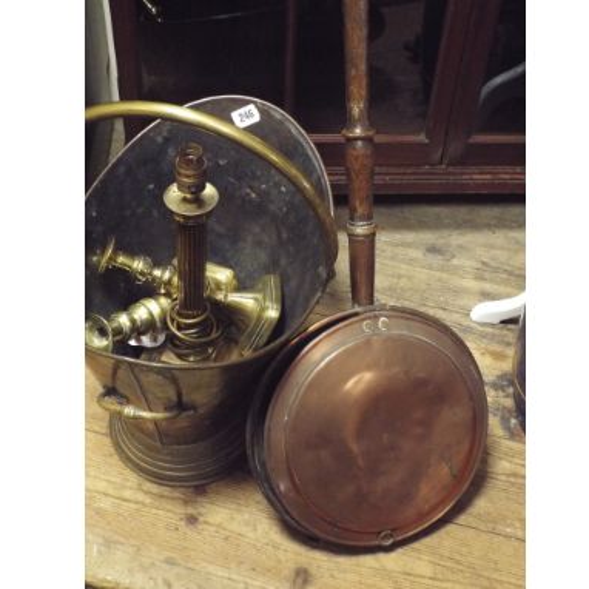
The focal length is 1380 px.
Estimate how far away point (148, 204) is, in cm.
174.3
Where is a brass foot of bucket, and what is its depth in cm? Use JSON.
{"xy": [178, 457], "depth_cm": 163.7}
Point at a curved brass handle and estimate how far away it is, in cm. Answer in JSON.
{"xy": [230, 134], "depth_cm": 136.1}
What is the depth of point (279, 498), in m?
1.539
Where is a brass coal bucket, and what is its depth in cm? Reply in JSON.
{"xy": [239, 241], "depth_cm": 178.4}
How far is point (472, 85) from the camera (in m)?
1.905
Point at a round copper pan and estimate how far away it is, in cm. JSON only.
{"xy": [369, 426], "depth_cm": 152.6}
